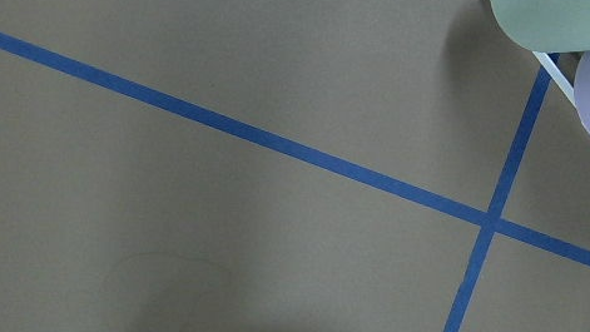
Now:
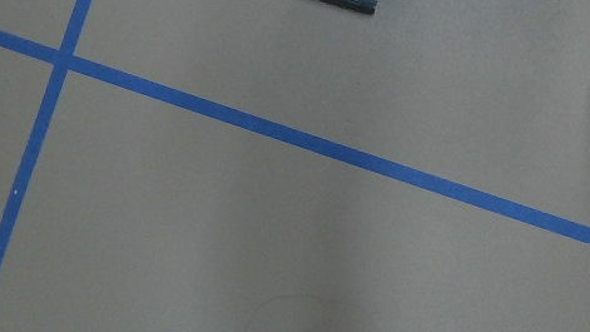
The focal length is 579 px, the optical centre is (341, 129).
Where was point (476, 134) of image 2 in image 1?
[334, 104]
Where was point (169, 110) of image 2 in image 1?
[34, 69]
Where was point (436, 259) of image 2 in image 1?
[292, 220]
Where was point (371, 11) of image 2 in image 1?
out of view
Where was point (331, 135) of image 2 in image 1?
[196, 100]
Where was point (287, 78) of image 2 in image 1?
[155, 42]
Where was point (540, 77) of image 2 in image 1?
[394, 53]
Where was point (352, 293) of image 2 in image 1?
[211, 251]
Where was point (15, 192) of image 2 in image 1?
out of view
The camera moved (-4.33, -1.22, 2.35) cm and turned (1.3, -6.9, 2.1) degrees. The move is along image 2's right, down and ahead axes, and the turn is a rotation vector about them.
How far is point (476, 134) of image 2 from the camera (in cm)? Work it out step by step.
Match in image 1: (334, 104)
Lens distortion: small
Without the rotation = (334, 104) rotated by (-1.3, 6.9, -2.1) degrees = (403, 116)
Shift in x = 403 − 476 = -73 px
Pixels from centre = 403 − 341 = 62 px
Depth = (focal length × move right − pixels from centre × move ahead) / shift = (579 × (-4.33) − 62 × 2.35) / (-73) = (-2507.07 − 145.7) / (-73) = -2652.77 / (-73) = 36.3 cm
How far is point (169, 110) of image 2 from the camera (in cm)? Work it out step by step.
Match in image 1: (34, 69)
Lens distortion: small
Without the rotation = (34, 69) rotated by (-1.3, 6.9, -2.1) degrees = (117, 95)
Shift in x = 117 − 169 = -52 px
Pixels from centre = 117 − 341 = -224 px
Depth = (focal length × move right − pixels from centre × move ahead) / shift = (579 × (-4.33) − (-224) × 2.35) / (-52) = (-2507.07 − (-526.4)) / (-52) = -1980.67 / (-52) = 38.1 cm
